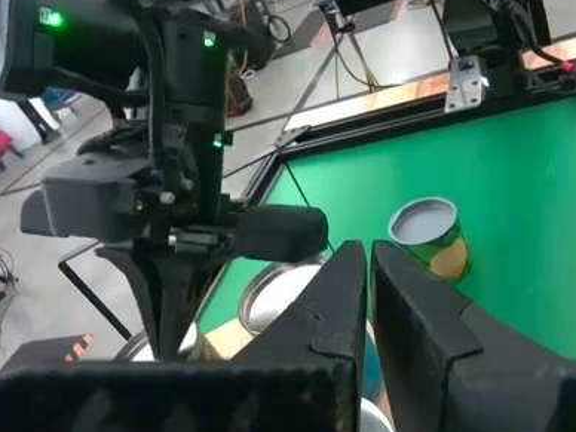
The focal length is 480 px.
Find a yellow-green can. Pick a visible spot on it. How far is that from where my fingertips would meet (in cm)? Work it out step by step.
Where the fingertips would meet: pixel (368, 260), depth ≈ 11.0 cm
Yellow-green can: pixel (423, 226), depth ≈ 44.1 cm
Ahead = object depth − fingertip depth = 44.1 − 11.0 = 33.1 cm
Right of the fingertips ≈ 8.2 cm
Down from the fingertips ≈ 2.7 cm
Total distance = √(ahead² + right² + down²) = √(33.1² + 8.2² + 2.7²) = 34.2 cm
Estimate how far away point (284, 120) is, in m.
3.295
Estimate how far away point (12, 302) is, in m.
2.777
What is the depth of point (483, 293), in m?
0.419
